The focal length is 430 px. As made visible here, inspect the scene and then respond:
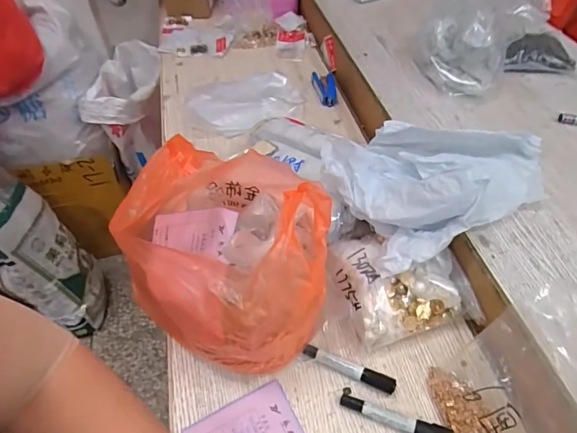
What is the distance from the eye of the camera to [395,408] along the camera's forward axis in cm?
55.2

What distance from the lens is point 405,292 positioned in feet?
1.944

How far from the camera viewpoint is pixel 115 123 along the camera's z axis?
1.221m

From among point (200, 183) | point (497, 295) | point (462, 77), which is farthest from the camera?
point (462, 77)

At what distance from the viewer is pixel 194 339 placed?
557mm

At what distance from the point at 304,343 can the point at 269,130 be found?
1.299 ft

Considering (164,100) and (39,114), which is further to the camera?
(39,114)

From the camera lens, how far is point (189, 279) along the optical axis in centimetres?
49.9

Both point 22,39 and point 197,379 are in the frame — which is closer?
point 197,379

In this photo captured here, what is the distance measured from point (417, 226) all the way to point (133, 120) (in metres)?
0.946

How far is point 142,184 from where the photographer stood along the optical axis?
1.584 ft

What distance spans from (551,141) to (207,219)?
0.609m

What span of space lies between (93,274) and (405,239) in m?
1.204

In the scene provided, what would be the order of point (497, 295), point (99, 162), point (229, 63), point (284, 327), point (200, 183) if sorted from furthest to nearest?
point (99, 162) > point (229, 63) > point (200, 183) > point (497, 295) > point (284, 327)

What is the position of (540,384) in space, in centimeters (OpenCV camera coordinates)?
(28.6, 19.1, 48.9)

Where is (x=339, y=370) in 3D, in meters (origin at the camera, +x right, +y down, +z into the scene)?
(0.068, 0.208, 0.579)

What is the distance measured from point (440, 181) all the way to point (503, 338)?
0.693 ft

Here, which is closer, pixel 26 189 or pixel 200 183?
pixel 200 183

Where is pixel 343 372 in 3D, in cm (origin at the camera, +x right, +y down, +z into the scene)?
(7.4, 20.9, 57.8)

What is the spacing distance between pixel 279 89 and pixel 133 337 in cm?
96.0

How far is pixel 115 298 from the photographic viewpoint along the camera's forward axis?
1.523m

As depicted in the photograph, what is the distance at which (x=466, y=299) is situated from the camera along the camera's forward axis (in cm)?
60.1

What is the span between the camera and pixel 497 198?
63.0 cm
